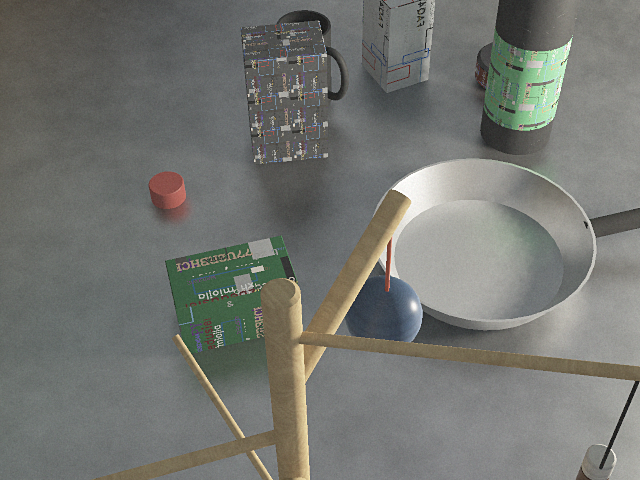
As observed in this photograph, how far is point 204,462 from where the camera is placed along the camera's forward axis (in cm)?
44.2

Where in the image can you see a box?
(286, 91)

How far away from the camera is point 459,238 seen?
1.030 metres

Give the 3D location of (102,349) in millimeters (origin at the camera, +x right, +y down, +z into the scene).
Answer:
(-224, 113, 938)

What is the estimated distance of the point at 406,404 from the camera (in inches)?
34.93

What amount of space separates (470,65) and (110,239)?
0.551m

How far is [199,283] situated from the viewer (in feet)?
2.944

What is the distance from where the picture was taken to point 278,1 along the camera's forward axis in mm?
1371

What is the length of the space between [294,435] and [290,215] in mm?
635

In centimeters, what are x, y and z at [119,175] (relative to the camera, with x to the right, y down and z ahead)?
(-24.6, -7.9, 111.6)

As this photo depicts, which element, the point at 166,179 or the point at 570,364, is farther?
the point at 166,179

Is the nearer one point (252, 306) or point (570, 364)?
point (570, 364)

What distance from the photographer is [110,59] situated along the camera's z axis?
1.278 meters

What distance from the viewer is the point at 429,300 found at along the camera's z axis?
0.970 meters

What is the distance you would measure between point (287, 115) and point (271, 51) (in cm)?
8.5

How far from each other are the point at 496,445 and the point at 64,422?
41.4 cm

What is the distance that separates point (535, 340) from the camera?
0.937m

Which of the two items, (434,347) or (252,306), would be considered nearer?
(434,347)
